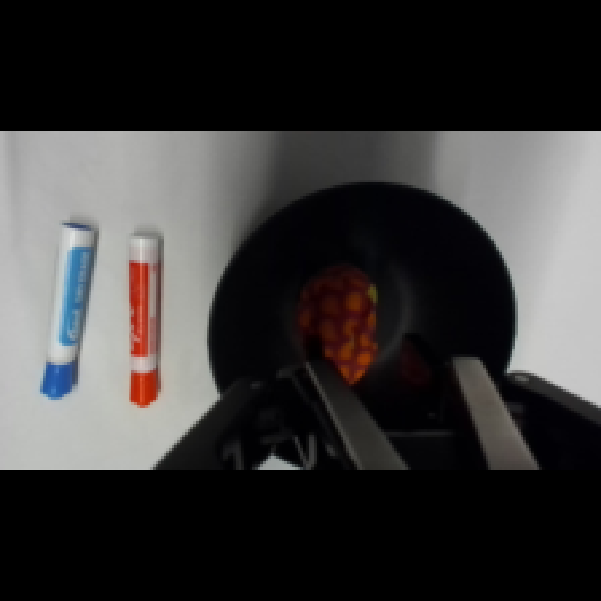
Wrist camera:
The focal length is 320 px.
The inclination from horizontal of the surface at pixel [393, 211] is 70°.
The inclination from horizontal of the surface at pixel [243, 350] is 64°.
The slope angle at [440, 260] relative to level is 65°.
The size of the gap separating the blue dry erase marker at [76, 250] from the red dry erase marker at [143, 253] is 0.02 meters.
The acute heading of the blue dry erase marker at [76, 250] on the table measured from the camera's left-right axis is 73°.
